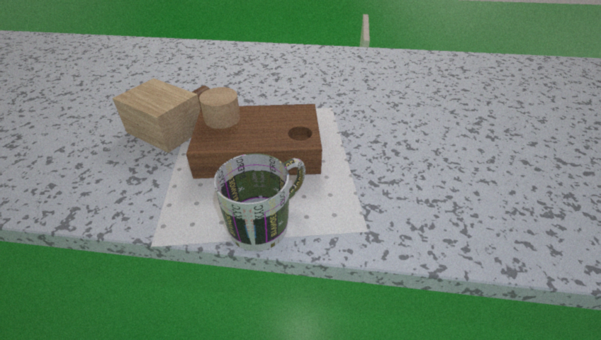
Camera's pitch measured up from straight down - 48°
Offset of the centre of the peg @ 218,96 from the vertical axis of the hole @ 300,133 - 4.8 inches
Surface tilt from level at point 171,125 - 90°
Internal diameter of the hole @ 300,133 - 1.3 inches
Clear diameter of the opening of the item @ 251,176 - 2.9 inches
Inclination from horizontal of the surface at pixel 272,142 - 0°
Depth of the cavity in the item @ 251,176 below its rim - 3.0 inches
